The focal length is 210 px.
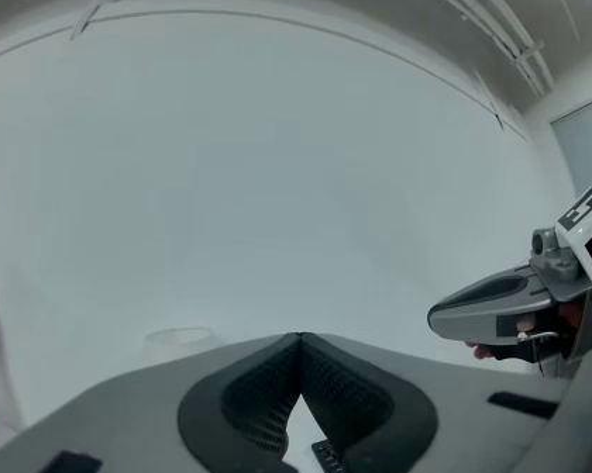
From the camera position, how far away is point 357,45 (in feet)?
2.348

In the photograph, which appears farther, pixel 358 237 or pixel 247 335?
pixel 358 237

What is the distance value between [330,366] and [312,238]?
0.426 m

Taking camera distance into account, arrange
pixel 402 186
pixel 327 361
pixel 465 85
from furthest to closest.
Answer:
pixel 465 85 > pixel 402 186 > pixel 327 361

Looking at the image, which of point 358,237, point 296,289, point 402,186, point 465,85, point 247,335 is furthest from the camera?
point 465,85

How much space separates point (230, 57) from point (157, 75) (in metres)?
0.226

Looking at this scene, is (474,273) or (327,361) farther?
(474,273)

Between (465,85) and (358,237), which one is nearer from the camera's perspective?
(358,237)

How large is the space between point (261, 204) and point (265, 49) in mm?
553

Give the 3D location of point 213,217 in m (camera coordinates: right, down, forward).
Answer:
(-0.178, -0.041, 0.442)

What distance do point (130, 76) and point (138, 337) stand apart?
2.205ft

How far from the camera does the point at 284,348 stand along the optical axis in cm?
9.2

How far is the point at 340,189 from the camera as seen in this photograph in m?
0.550

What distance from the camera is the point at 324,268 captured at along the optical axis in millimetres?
501

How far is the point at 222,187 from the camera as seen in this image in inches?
18.01

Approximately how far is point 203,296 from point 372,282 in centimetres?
40.9

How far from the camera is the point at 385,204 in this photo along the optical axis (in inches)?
23.17

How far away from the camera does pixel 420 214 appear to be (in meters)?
0.629

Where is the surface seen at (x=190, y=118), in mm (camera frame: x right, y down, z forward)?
(-262, -292, 457)

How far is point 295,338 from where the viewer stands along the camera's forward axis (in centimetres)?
10.0

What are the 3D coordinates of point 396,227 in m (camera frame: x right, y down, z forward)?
(0.296, -0.026, 0.588)

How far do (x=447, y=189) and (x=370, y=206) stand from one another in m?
0.408

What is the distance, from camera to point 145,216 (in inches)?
15.66
